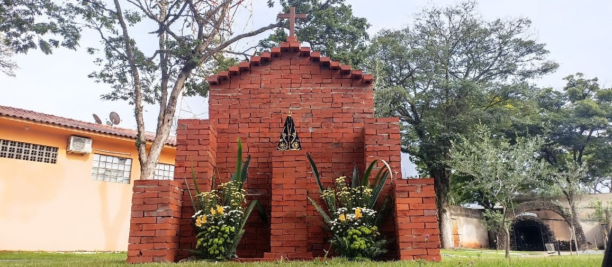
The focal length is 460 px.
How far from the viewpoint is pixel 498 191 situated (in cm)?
1570

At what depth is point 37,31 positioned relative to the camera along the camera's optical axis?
14141 millimetres

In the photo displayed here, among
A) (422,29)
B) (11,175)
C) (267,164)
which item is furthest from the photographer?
(422,29)

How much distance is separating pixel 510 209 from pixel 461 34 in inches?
358

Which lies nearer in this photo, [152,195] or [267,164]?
[152,195]

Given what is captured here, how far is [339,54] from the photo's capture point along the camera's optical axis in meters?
17.1

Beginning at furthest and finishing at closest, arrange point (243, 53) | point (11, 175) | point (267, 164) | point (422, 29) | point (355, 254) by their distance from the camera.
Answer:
point (422, 29) > point (243, 53) > point (11, 175) > point (267, 164) > point (355, 254)

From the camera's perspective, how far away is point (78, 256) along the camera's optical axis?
414 inches

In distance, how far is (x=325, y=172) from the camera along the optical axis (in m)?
7.18

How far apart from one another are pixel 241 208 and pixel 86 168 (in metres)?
11.0

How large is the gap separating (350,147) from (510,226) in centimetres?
1711

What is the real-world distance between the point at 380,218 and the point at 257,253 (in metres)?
1.95

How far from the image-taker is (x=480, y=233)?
87.5 feet

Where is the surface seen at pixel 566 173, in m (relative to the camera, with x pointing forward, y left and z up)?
(22.86, -12.98, -1.98)

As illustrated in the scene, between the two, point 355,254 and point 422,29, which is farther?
point 422,29

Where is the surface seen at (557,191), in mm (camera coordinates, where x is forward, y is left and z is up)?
(21703, -11899, -2728)

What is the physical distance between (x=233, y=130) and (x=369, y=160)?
2.29 meters

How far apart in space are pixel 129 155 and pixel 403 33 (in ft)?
48.2

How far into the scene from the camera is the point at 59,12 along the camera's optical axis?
1467 centimetres

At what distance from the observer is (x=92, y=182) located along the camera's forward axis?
50.5 feet

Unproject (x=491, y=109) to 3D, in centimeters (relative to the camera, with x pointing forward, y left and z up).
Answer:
(2238, -904, 119)

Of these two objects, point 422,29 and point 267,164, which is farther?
point 422,29

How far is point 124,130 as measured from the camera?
16766 mm
